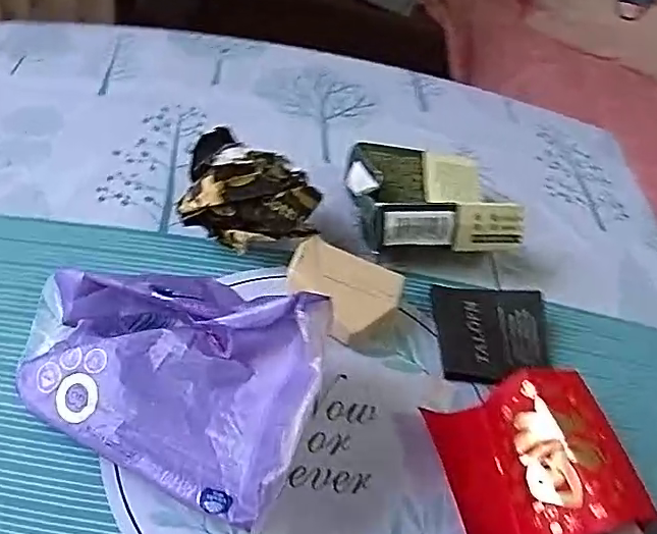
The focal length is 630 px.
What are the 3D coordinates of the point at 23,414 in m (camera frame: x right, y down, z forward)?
(-0.141, 0.066, 0.260)

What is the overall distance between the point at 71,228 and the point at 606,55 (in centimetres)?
104.2

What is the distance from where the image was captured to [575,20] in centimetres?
102.3

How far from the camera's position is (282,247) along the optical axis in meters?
0.363

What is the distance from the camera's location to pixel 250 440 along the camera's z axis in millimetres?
232

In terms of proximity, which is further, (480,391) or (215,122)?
(215,122)

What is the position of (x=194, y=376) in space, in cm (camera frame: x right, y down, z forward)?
(-5.5, 4.4, 24.8)

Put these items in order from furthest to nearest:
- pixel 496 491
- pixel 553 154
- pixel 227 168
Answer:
1. pixel 553 154
2. pixel 227 168
3. pixel 496 491

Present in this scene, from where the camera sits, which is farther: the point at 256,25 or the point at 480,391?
the point at 256,25

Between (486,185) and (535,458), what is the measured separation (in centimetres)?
23.2

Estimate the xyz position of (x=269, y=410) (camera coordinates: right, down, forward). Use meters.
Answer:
(-0.022, 0.054, 0.233)

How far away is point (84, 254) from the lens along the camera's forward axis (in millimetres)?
328

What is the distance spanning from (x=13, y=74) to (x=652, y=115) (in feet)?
3.201

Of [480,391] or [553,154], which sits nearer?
[480,391]

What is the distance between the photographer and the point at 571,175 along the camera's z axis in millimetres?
501

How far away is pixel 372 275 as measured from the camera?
1.091 feet

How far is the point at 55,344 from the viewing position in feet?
0.857

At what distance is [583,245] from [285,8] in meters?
0.750

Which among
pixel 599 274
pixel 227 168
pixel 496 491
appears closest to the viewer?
pixel 496 491

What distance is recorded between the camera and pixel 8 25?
47.1 centimetres

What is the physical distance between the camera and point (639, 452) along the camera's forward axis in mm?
334

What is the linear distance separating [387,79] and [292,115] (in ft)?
0.372

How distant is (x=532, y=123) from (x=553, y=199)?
10.2cm
